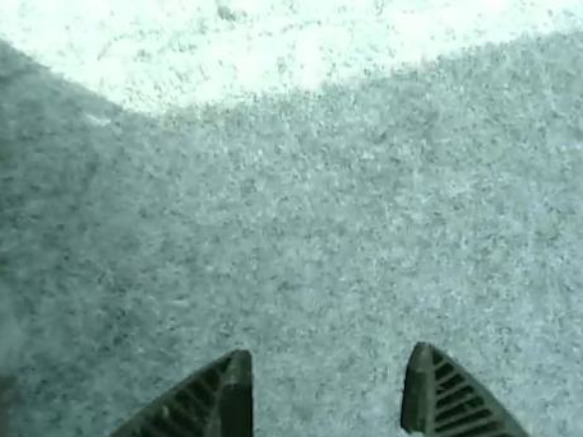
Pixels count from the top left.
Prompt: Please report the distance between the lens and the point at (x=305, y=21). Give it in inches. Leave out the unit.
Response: 8.5

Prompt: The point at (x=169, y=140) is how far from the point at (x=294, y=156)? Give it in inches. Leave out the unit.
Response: 1.6

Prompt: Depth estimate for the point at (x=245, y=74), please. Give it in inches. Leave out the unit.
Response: 7.9

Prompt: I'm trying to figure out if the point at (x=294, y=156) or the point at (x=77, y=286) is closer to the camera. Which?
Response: point at (x=77, y=286)

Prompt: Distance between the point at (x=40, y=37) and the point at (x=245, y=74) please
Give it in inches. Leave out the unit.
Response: 2.6

